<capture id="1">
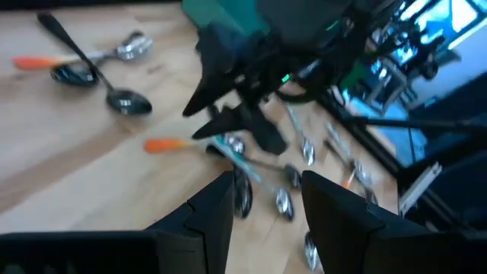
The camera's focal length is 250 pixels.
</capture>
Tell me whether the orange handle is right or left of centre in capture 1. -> Left.
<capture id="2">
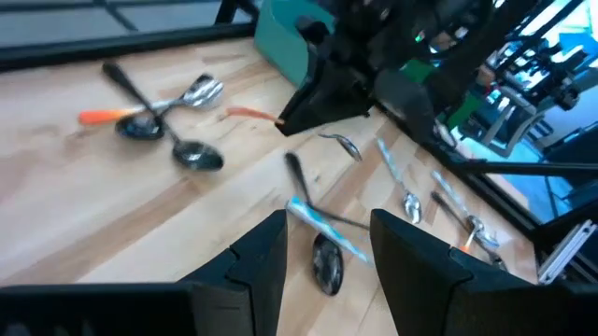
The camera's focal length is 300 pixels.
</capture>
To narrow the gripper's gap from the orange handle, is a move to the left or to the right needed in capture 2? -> Left.
